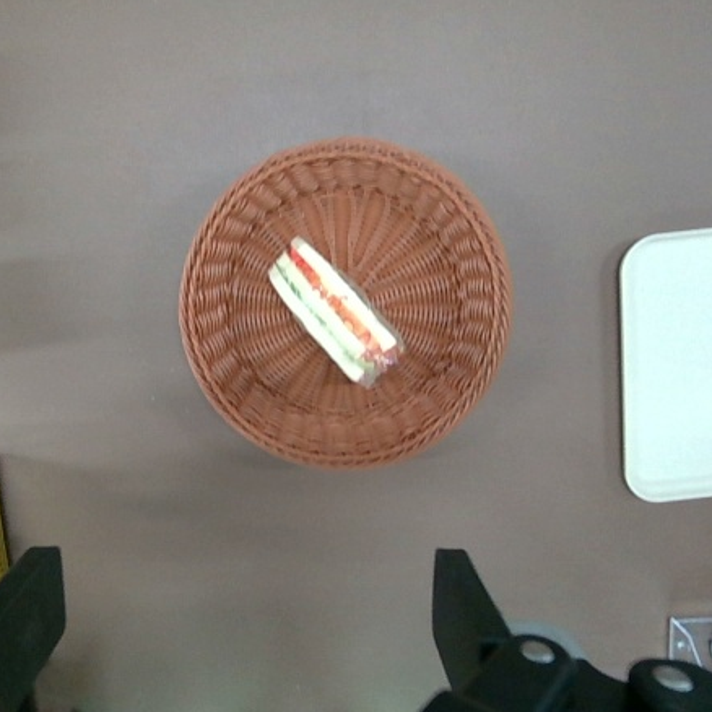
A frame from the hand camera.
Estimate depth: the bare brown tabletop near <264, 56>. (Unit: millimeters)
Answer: 571 mm
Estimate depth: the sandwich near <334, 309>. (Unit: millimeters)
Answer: 517 mm
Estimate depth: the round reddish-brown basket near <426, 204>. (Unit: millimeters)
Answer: 559 mm
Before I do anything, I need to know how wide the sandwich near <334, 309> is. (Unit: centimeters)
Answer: 5.1 cm
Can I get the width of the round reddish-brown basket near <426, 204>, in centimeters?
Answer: 29.0 cm
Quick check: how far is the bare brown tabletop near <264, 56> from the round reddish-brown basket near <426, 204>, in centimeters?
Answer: 20.1 cm
